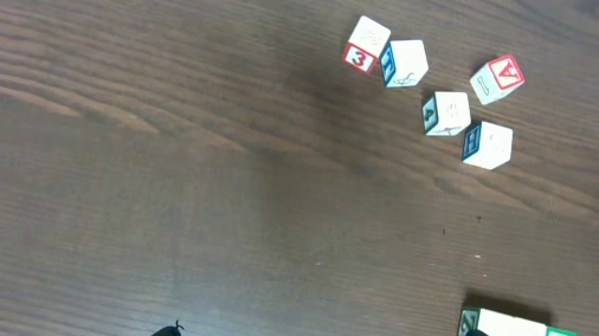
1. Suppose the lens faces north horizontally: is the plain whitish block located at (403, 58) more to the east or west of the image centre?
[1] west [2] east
[2] east
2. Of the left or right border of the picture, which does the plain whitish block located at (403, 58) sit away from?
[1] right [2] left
[2] left
